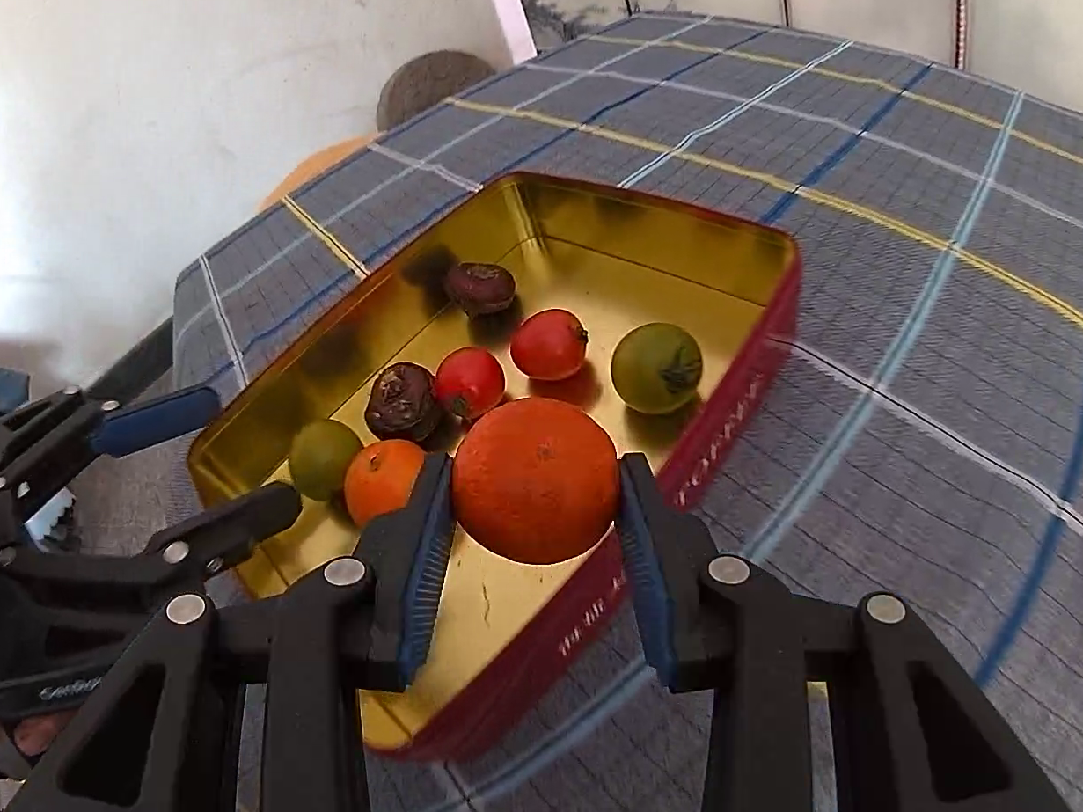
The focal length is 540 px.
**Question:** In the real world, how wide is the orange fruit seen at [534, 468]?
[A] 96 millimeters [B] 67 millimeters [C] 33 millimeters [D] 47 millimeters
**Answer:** [C]

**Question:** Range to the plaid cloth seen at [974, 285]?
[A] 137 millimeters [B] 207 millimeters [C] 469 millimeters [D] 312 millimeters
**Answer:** [B]

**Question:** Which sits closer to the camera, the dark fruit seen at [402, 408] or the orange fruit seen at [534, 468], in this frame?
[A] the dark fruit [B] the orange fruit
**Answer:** [B]

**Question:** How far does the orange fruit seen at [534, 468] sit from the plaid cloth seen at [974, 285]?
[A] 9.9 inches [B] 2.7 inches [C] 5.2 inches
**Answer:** [A]

